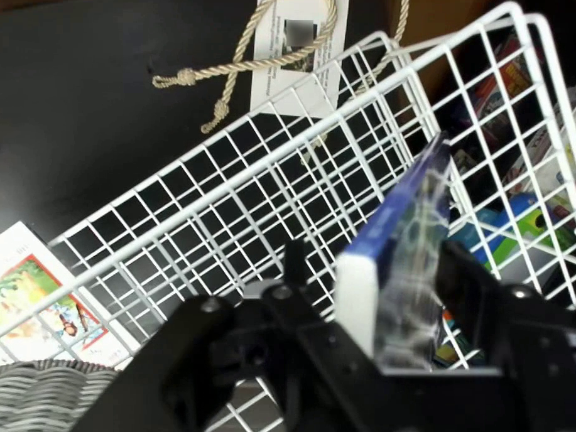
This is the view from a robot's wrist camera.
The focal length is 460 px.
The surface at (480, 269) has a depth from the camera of 0.139 meters.
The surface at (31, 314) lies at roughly 0.266 meters from the camera.
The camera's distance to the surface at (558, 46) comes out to 1.012 meters.
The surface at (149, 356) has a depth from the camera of 0.098 meters.
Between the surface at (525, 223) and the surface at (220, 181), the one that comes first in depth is the surface at (220, 181).
